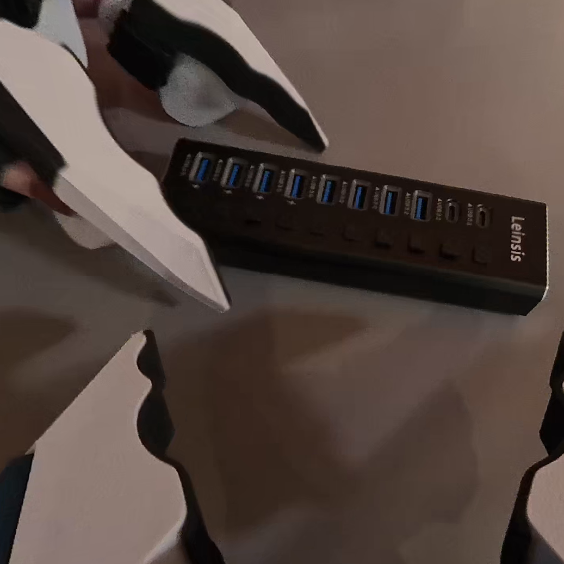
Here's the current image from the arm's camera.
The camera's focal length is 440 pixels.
Pixel <131, 226> is at a depth of 16.0 cm.
The hub at <357, 225> lies at roughly 18.8 cm from the camera.
Measured from the camera, pixel <562, 212> is 21.2 cm away.
A string stretched from pixel <238, 198> to the hub at <357, 225> would measure 5.1 cm.
The range offset of pixel <358, 50> beyond pixel <140, 290> is 7.1 cm.
When pixel <488, 140> and pixel <238, 198> are compared by camera distance, the farther is pixel <488, 140>.
Measured from the camera, pixel <15, 242> is 22.4 cm away.
